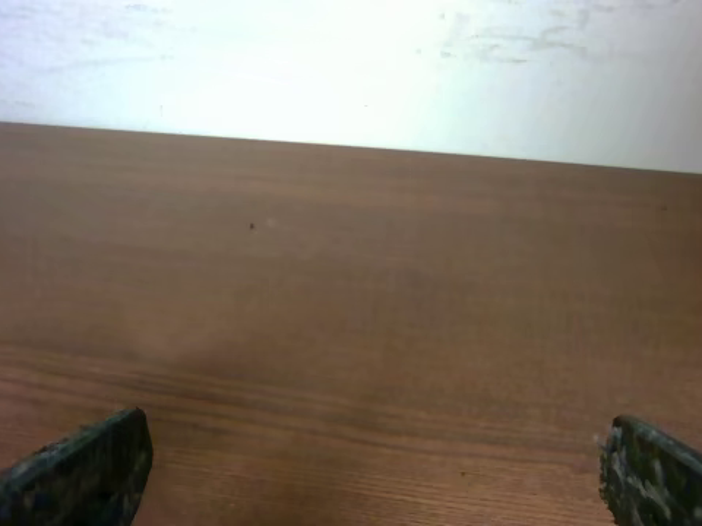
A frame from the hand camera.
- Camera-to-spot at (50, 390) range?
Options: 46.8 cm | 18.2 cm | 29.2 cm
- 29.2 cm
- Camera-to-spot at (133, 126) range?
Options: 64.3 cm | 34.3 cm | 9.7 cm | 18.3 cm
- 64.3 cm
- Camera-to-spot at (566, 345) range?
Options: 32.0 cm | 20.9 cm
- 32.0 cm
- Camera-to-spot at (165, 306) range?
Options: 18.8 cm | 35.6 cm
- 35.6 cm
